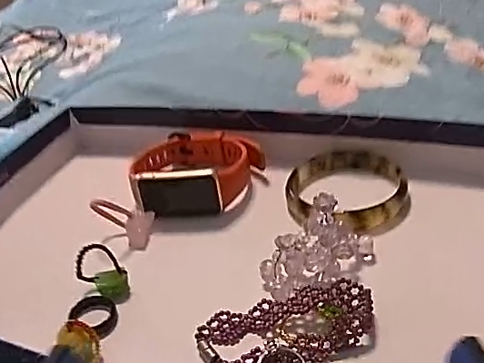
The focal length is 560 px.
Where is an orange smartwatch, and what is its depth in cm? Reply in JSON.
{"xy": [195, 174], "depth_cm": 27.1}
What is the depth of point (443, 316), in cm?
21.0
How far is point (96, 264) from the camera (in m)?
0.263
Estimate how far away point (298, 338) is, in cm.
20.6
